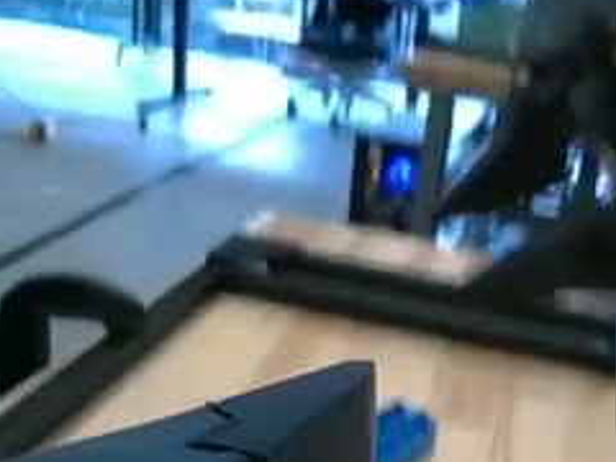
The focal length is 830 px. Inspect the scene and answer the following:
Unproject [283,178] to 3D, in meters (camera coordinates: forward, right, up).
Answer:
(3.513, -0.087, 0.217)

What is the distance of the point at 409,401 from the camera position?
0.522m

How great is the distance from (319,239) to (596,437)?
33.8 centimetres

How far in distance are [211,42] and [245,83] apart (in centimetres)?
28.4

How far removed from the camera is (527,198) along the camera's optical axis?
1.296 feet

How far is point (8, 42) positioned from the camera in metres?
5.048

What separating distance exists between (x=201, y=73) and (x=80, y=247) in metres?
2.205

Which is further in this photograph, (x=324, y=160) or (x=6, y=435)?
(x=324, y=160)

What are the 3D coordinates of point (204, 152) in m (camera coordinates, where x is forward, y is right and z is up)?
(3.843, -0.449, 0.349)

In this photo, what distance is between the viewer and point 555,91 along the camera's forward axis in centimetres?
36.9

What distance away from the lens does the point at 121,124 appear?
4136mm

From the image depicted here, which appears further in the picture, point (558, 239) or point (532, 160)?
point (532, 160)

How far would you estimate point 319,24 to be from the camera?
13.647 feet

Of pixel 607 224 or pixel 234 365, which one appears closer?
pixel 607 224

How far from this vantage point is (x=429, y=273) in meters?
0.670

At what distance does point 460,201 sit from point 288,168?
3.292 metres

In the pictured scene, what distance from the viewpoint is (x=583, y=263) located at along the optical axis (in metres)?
0.327

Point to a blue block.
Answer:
(404, 440)
